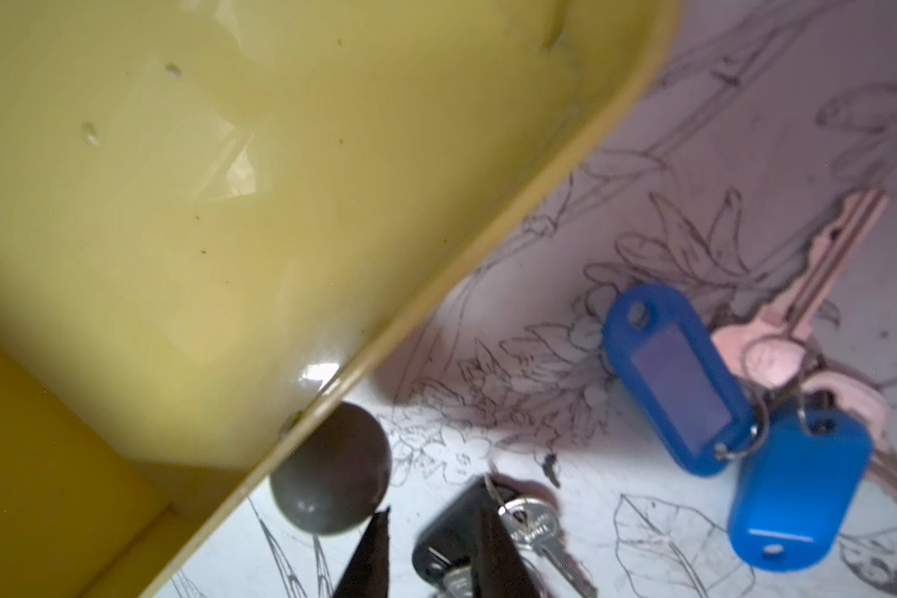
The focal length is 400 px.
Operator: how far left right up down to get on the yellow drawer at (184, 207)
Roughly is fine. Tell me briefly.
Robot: Approximately 72 millimetres left and 62 millimetres up.
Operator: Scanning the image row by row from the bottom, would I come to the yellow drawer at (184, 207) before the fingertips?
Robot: No.
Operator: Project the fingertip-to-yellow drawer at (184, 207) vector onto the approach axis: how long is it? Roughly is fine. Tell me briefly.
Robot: 50 millimetres more.
